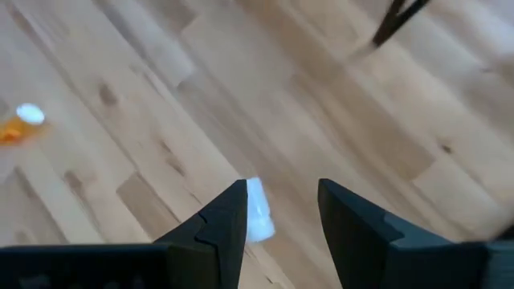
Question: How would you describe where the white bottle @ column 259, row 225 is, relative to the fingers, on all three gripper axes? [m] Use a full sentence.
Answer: To land the fingertips on the white bottle @ column 259, row 225, translate the gripper 0.013 meters to the left, 0.113 meters down and 0.121 meters forward.

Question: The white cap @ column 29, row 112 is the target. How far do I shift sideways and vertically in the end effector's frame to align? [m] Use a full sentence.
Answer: The alignment correction needed for the white cap @ column 29, row 112 in the gripper's frame is 0.306 meters to the left and 0.020 meters down.

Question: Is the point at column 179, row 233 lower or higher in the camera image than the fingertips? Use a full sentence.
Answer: In the camera image, the point at column 179, row 233 appears lower than the fingertips.

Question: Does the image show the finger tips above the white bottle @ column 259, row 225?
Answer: Yes.

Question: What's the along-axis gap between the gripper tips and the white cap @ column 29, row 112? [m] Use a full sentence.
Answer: The forward distance from the fingertips along the gripper's axis to the white cap @ column 29, row 112 is 0.221 meters.

